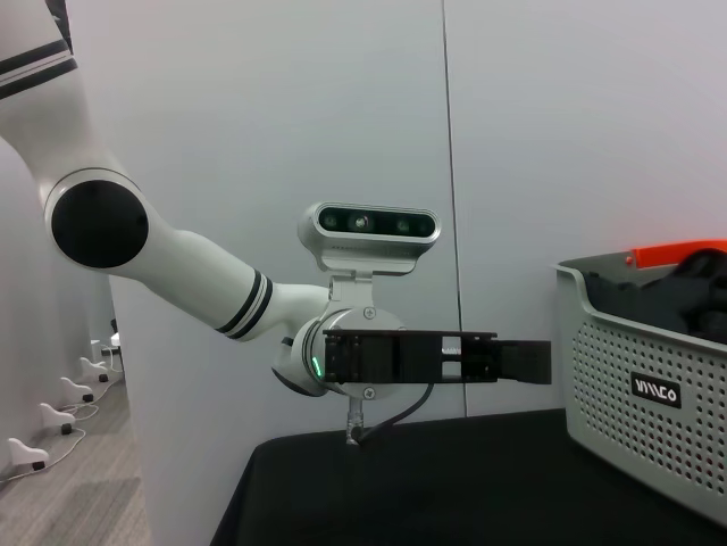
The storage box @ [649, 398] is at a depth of 609 millimeters.
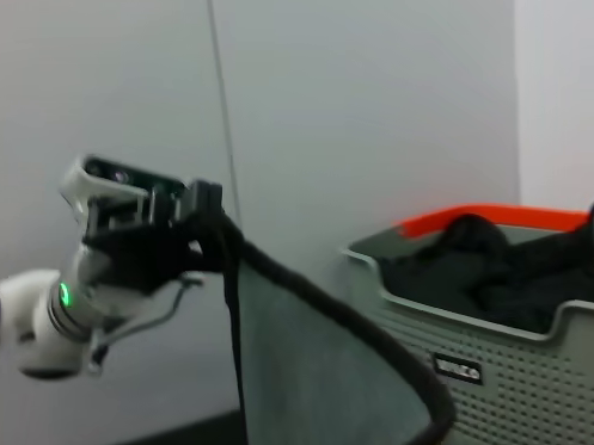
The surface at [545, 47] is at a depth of 919 millimeters.
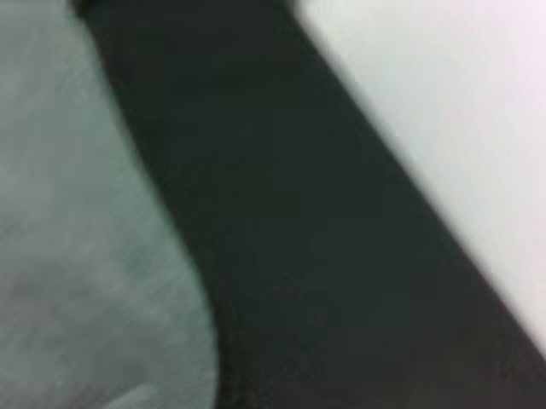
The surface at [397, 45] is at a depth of 440 millimeters.
